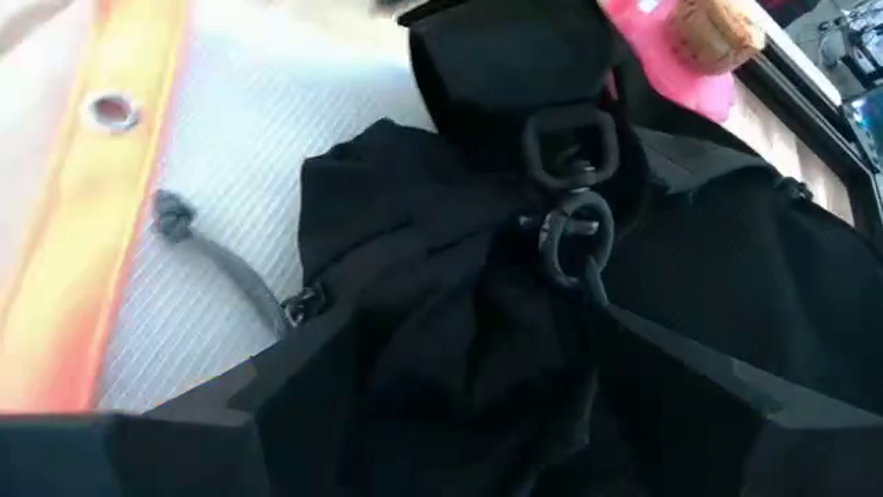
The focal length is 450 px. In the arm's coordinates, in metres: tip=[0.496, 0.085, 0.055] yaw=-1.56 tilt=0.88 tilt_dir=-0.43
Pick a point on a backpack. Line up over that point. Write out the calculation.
Backpack: at (455, 318)
Going straight down, the gripper lands at: (475, 329)
Gap right in the image ≈ -0.006 m
Gap up in the image ≈ 0.002 m
Image right, in the arm's axes = (cos(yaw), sin(yaw)) = (cos(-1.56), sin(-1.56)) = (0.011, -1.000)
Image up, in the arm's axes = (-sin(yaw), cos(yaw)) = (1.000, 0.011)
Move = gap right × image right + gap up × image up = -0.006 × (0.011, -1.000) + 0.002 × (1.000, 0.011) = (0.002, 0.006) m
Target = tip + move = (0.496, 0.085) + (0.002, 0.006) = (0.498, 0.091) m
Length of the move = √(0.002² + 0.006²) = 0.006 m
Lined up before the move (within 0.02 m)? 0.006 < 0.02, so yes
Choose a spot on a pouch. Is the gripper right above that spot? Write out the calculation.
Pouch: at (138, 152)
Going straight down, the gripper lands at: (475, 329)
Gap right in the image ≈ -0.090 m
Gap up in the image ≈ 0.059 m
Image right, in the arm's axes = (cos(yaw), sin(yaw)) = (cos(-1.56), sin(-1.56)) = (0.011, -1.000)
Image up, in the arm's axes = (-sin(yaw), cos(yaw)) = (1.000, 0.011)
Move = gap right × image right + gap up × image up = -0.090 × (0.011, -1.000) + 0.059 × (1.000, 0.011) = (0.058, 0.091) m
Target = tip + move = (0.496, 0.085) + (0.058, 0.091) = (0.554, 0.176) m
Length of the move = √(0.058² + 0.091²) = 0.108 m
Lined up (within 0.02 m)? 0.108 ≥ 0.02, so no
